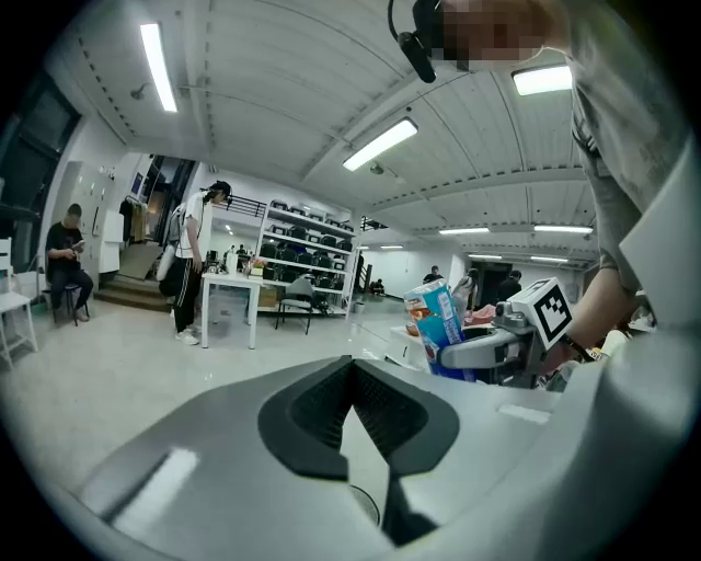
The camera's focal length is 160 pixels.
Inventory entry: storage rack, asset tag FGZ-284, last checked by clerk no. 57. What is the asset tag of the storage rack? FGZ-284
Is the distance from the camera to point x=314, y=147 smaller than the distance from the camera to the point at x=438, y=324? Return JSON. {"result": false}
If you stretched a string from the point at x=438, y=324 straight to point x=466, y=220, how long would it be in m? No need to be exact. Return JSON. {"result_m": 5.0}
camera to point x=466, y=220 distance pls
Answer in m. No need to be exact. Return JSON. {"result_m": 3.8}
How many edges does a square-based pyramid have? Eight edges
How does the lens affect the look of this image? It gives a strongly curved fisheye view with dark corners.
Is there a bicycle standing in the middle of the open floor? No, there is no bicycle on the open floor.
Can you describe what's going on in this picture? A wide fisheye view from a gripper shows a bright white room with several people, shelves of dark items, tables and chairs, and a second gripper on the right beside a blue package.
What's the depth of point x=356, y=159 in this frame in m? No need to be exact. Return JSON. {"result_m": 2.0}
